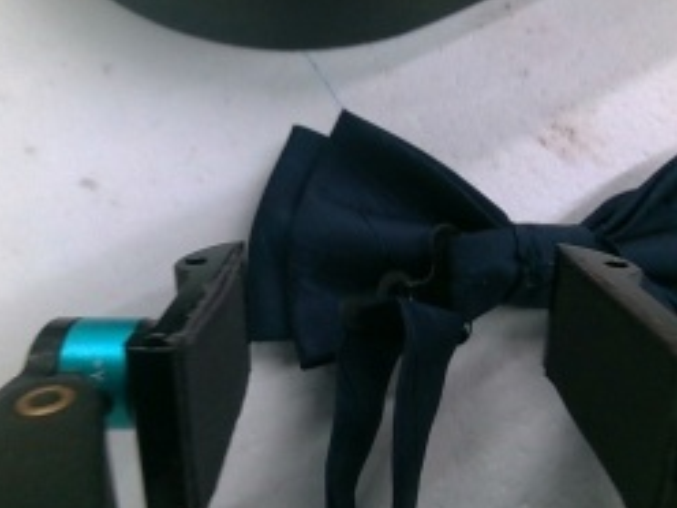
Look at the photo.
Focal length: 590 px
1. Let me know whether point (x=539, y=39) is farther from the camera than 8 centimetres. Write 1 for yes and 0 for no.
1
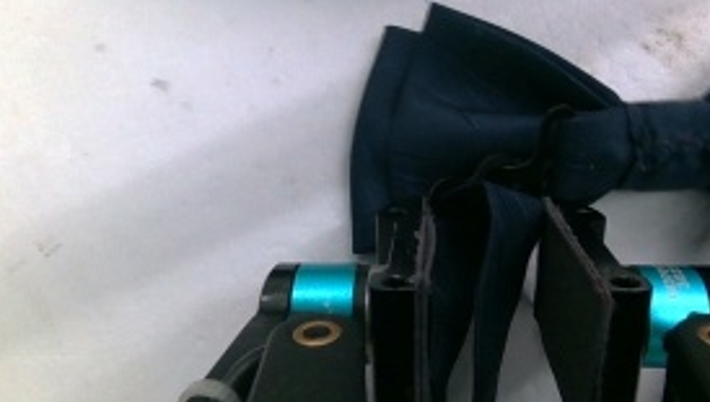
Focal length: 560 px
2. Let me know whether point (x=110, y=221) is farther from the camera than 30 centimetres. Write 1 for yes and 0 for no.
0
